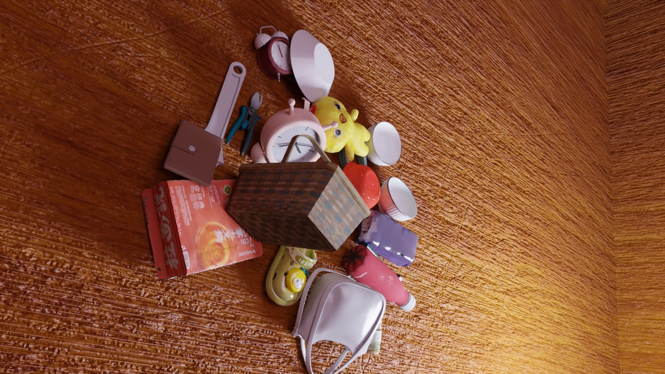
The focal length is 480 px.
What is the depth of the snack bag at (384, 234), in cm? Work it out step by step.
Opposite edges: (361, 223), (415, 255)
True size across the line of sight ≈ 15.9 cm
Size in the image = √((415 - 361)² + (255 - 223)²) = 63 px
Depth = focal length · true size / size in the image = 480 · 15.9 / 63 = 121.1 cm
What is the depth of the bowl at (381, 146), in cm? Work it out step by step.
Opposite edges: (383, 121), (383, 166)
True size across the line of sight ≈ 11.6 cm
Size in the image = 166 - 121 = 45 px
Depth = focal length · true size / size in the image = 480 · 11.6 / 45 = 123.7 cm
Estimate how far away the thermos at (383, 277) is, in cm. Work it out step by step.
Opposite edges: (347, 251), (410, 310)
True size across the line of sight ≈ 21.1 cm
Size in the image = √((410 - 347)² + (310 - 251)²) = 86 px
Depth = focal length · true size / size in the image = 480 · 21.1 / 86 = 117.8 cm
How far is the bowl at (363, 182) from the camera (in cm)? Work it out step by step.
Opposite edges: (348, 162), (377, 203)
True size across the line of sight ≈ 11.8 cm
Size in the image = √((377 - 348)² + (203 - 162)²) = 50 px
Depth = focal length · true size / size in the image = 480 · 11.8 / 50 = 113.3 cm
